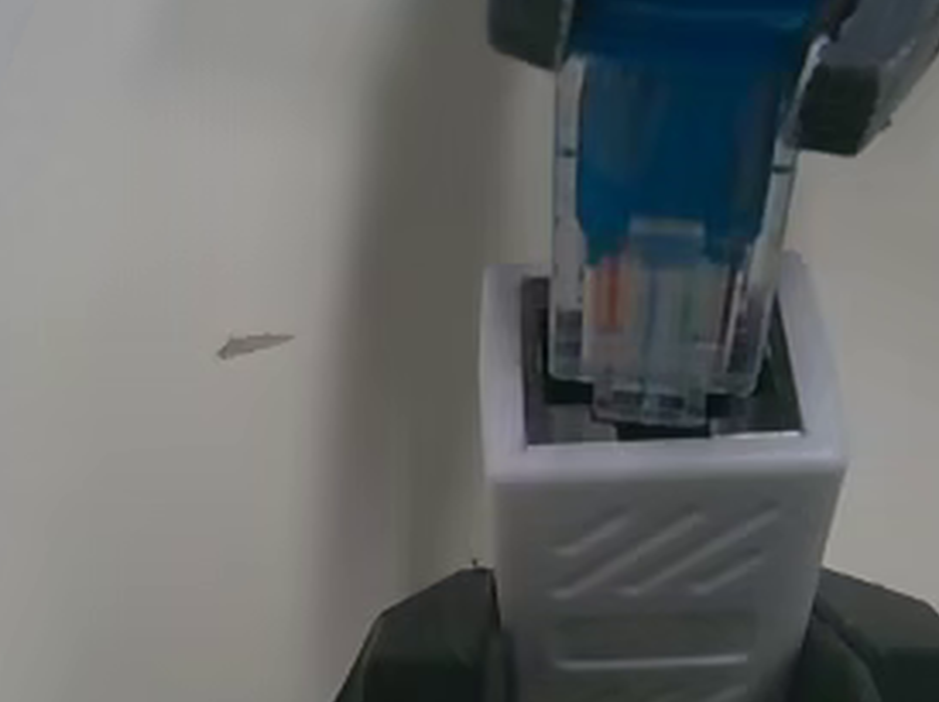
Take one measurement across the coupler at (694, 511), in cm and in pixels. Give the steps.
Physical span ≈ 2.0 cm
Opposite edges: (492, 521), (834, 505)
Apparent span = sqrt((834 - 492)^2 + (521 - 505)^2) = 342 px
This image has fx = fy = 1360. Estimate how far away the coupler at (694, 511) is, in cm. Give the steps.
Depth = focal length * physical span / apparent span = 1360 * 2.0 / 342 = 8.0 cm
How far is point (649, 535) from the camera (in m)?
0.08
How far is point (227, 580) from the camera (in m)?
0.12
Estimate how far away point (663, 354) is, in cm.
7.6
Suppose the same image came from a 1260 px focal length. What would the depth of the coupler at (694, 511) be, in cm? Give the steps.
Depth = focal length * physical span / apparent span = 1260 * 2.0 / 342 = 7.4 cm
